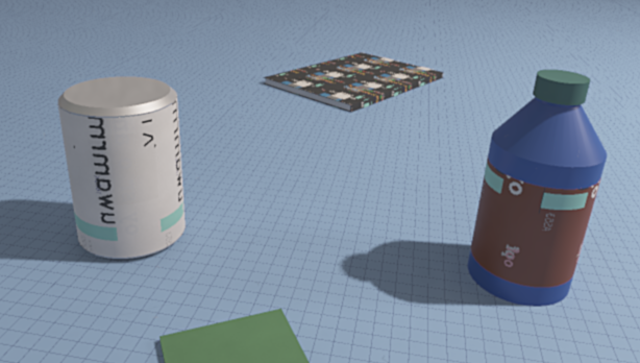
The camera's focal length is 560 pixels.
What's the range from the camera to the surface at 59,328?
(A) 57.1 cm (B) 32.5 cm (C) 100.4 cm
B
What's the range from the camera to the can at 123,165?
(A) 35.0 cm (B) 16.6 cm
A
What's the range from the camera to the bottle at 538,194?
(A) 9.8 cm (B) 17.9 cm (C) 5.3 cm (D) 32.7 cm
D
What's the range from the camera to the surface at 222,343?
(A) 53.4 cm (B) 18.4 cm (C) 31.4 cm (D) 90.8 cm
C
What's the range from the camera to the surface at 554,304?
(A) 15.2 cm (B) 36.4 cm (C) 23.5 cm
B
What's the range from the camera to the surface at 478,248?
(A) 37.2 cm (B) 79.9 cm (C) 171.2 cm (D) 17.4 cm
A
